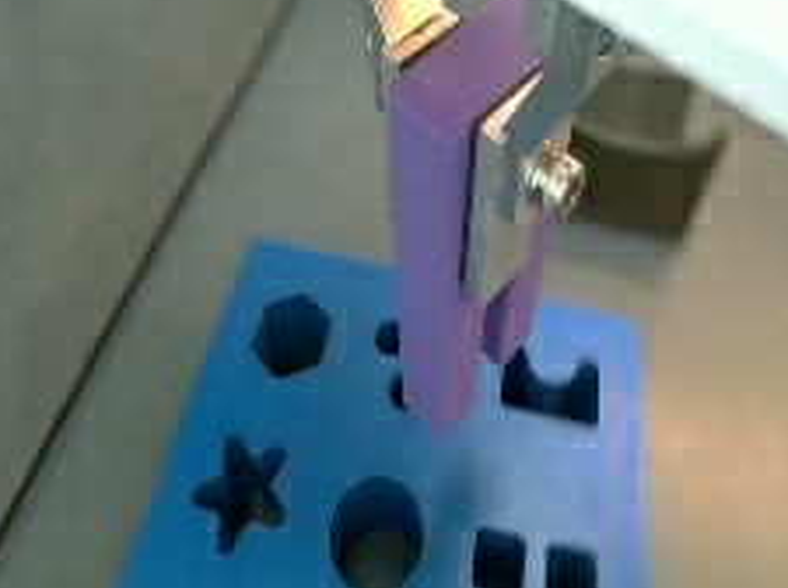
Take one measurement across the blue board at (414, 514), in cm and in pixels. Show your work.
True span ≈ 23.2 cm
Opposite edges: (152, 514), (646, 514)
Span in the image = 646 - 152 = 494 px
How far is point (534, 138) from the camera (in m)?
0.115
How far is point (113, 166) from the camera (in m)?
0.374
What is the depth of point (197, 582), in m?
0.241
